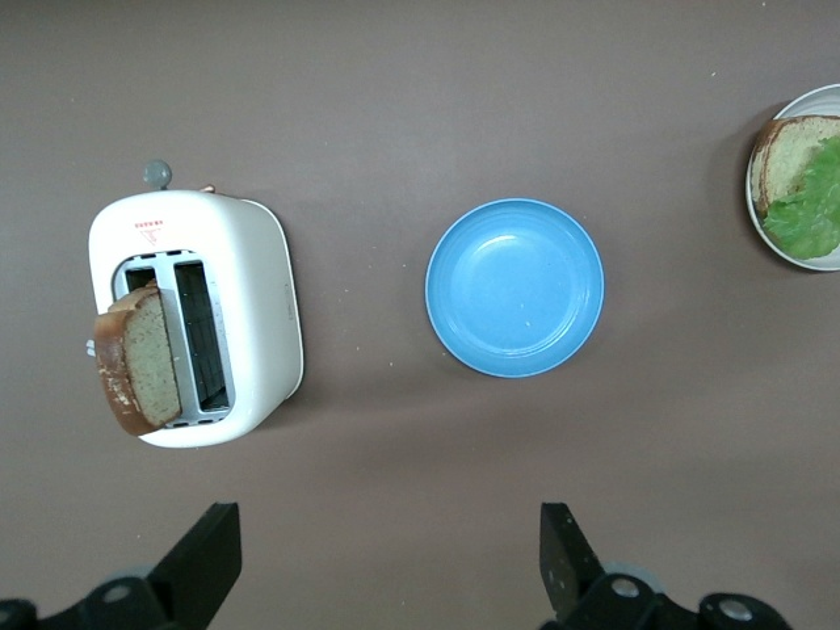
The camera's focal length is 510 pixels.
**Question:** With col = 1 - int(2 * x / width), which index would the toaster get, column 1 or column 0?
**Answer:** Column 1.

**Question:** If the camera rolled a half turn around its lens axis, which side of the image would the toaster be on, right or left?
**Answer:** Right.

